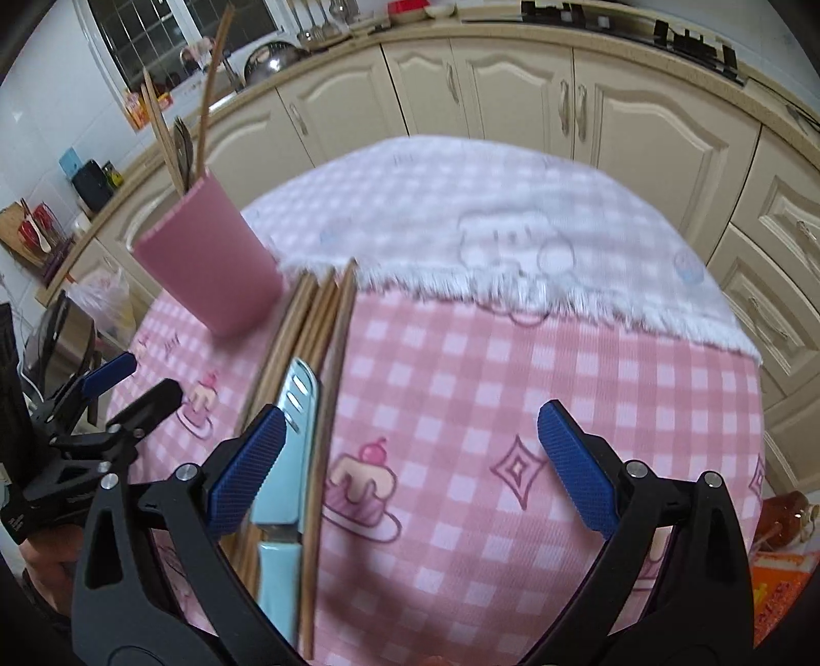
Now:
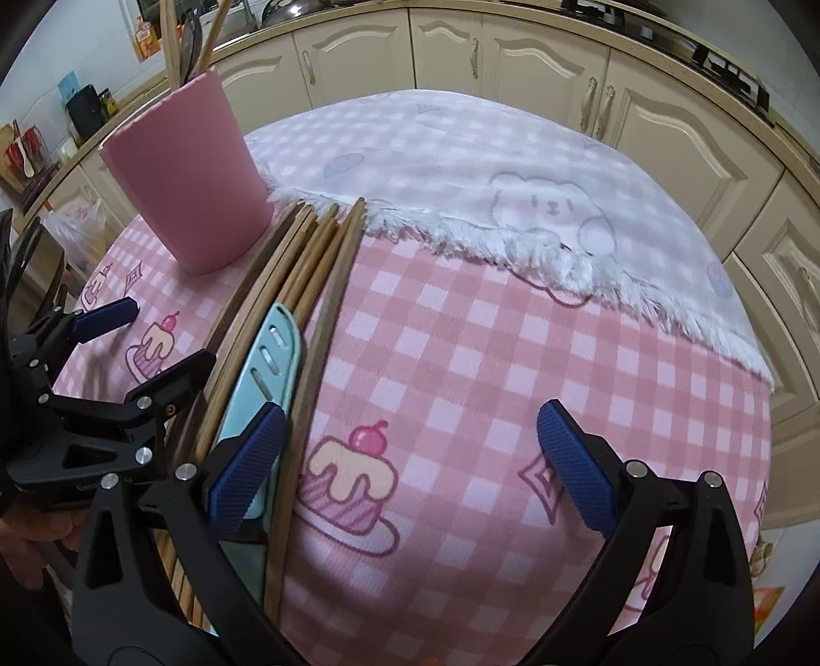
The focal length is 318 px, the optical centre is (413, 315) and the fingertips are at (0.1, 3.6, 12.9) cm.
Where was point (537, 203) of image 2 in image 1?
[498, 237]
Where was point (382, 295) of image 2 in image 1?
[375, 339]
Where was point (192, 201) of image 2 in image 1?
[214, 283]
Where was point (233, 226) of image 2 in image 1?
[251, 295]
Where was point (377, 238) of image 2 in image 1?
[368, 293]
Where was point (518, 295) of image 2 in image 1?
[483, 324]
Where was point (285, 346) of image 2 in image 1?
[306, 390]
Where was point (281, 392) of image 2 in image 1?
[305, 425]
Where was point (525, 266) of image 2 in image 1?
[486, 298]
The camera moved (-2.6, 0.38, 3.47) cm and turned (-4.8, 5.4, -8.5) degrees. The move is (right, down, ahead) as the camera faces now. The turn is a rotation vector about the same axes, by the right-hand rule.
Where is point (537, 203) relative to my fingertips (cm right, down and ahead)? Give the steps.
Match in image 1: (498, 237)
Lens distortion: too large to triangulate
Depth ≈ 16.7 cm
Right of the camera ≈ 7.3 cm
Down from the camera ≈ -6.6 cm
Offset = (right, down, depth) − fingertips = (7.3, -6.6, 16.7) − (0.1, 3.6, 12.9) = (7.2, -10.2, 3.8) cm
If I closed now, would that point be between the fingertips? no
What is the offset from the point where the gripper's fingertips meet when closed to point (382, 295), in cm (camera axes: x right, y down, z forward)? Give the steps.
Match in image 1: (375, 339)
Lens distortion: small
Corrected for the turn = (375, 339) rotated by (4.8, -5.4, 8.5) degrees = (343, 304)
Shift in x = 343 − 382 = -39 px
Pixels from centre = 343 − 413 = -70 px
Depth = (focal length × move right − pixels from centre × move ahead) ÷ shift = (318 × (-2.6) − (-70) × 3.47) ÷ (-39) = (-826.8 − (-242.9)) ÷ (-39) = -583.9 ÷ (-39) = 15.0 cm
Right of the camera = (x − centre x) × depth ÷ focal length = (382 − 413) × 15.0 ÷ 318 = -1.5 cm
Down from the camera = (y − centre y) × depth ÷ focal length = (295 − 315) × 15.0 ÷ 318 = -0.9 cm
Offset = (right, down, depth) − fingertips = (-1.5, -0.9, 15.0) − (0.1, 3.6, 12.9) = (-1.6, -4.5, 2.1) cm
If I closed now, would that point be between the fingertips? no
